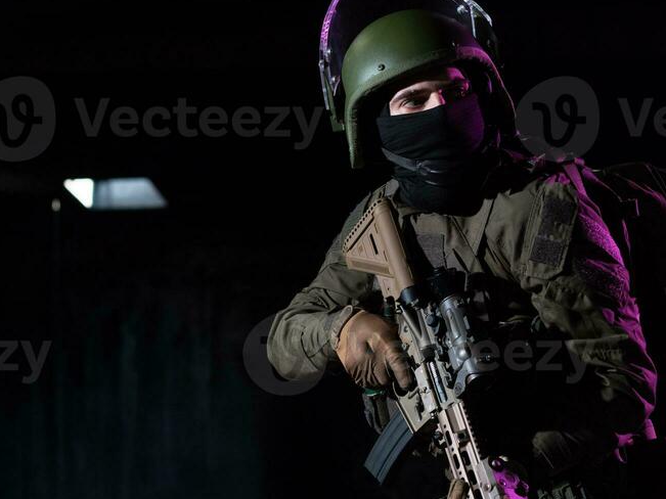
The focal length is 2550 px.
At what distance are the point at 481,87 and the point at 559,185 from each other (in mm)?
540

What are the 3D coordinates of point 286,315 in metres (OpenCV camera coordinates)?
(-0.09, 0.12, 4.78)

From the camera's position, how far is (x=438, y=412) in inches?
157

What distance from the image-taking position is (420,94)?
443 centimetres

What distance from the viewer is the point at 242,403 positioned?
13.6 metres

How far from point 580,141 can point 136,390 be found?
119 inches

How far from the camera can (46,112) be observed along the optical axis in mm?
13075

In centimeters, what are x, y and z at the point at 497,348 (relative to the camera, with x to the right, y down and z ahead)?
(25, 15, 385)

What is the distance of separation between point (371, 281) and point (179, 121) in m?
8.26

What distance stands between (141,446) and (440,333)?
9.92 metres

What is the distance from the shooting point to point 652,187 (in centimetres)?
466

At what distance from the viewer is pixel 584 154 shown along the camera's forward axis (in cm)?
1234

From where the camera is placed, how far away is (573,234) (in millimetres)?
4077

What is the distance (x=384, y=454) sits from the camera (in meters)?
4.29

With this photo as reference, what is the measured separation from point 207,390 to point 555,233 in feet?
31.7

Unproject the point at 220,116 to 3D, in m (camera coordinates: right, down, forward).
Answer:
(-0.57, -0.67, 12.82)

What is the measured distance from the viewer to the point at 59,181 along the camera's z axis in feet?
44.3
